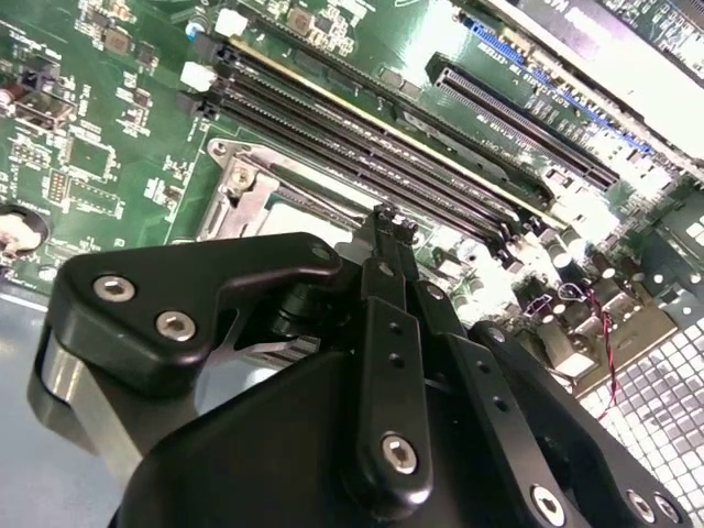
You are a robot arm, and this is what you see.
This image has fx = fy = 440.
The nearer to the camera, of the spot at pixel (600, 256) and the spot at pixel (361, 125), is the spot at pixel (361, 125).
In camera coordinates, the spot at pixel (578, 307) has a depth of 8.9 in.
In this image, the depth of the spot at pixel (604, 55) is roughly 3.6 in.
The spot at pixel (508, 337) is at a depth of 4.8 in.
The camera is separated from the spot at pixel (682, 197) by 7.6 in.
The camera is separated from the spot at pixel (622, 362) by 8.3 in.
Between the spot at pixel (622, 362) and the spot at pixel (508, 337), the distance is 5.0 in.
The distance separating the spot at pixel (361, 125) and the spot at pixel (600, 256) is roughly 5.3 in.
